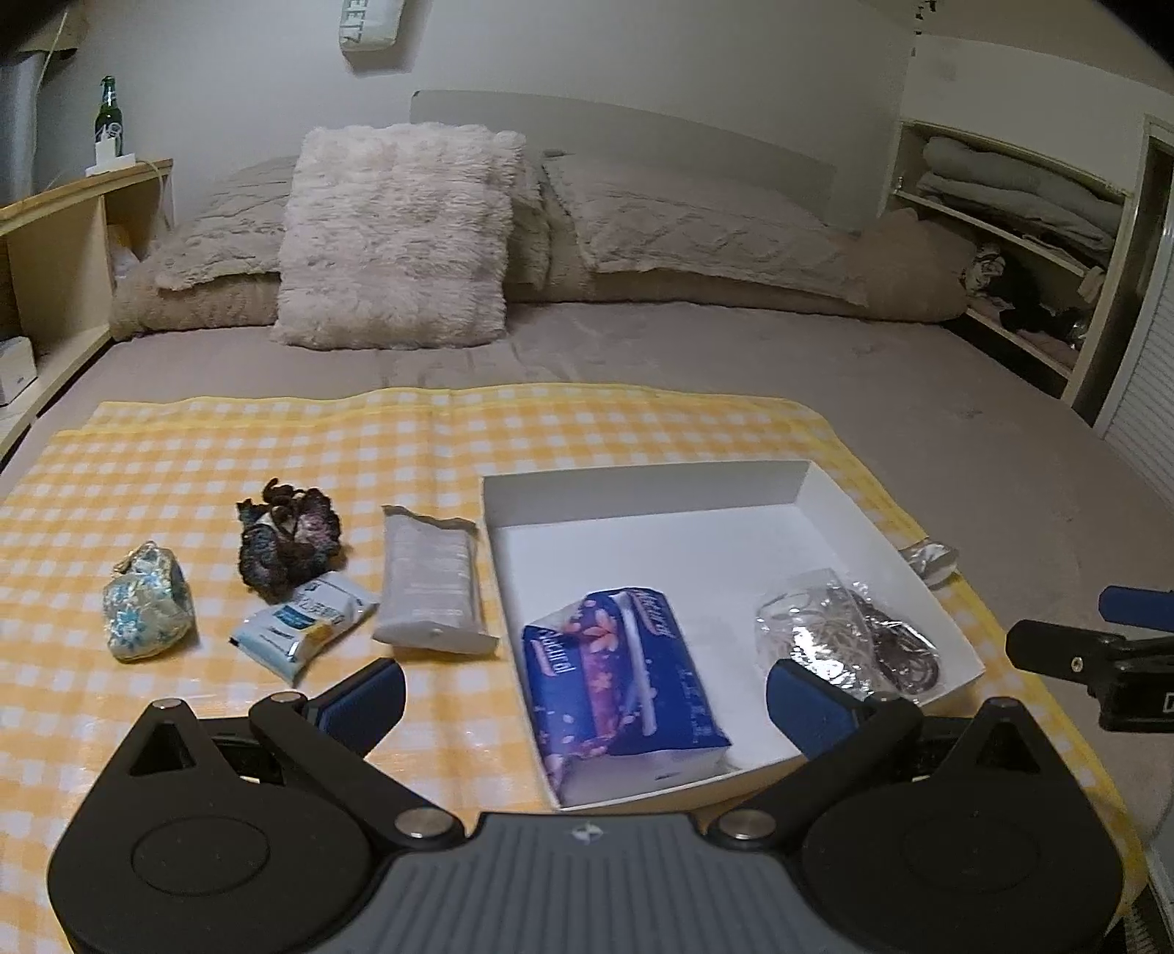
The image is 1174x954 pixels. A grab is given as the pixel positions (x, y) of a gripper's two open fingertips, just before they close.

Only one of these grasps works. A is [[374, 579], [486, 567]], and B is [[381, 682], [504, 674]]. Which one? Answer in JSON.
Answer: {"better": "A", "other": "misses"}

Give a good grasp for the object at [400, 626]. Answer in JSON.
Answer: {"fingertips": [[378, 580], [481, 569]]}

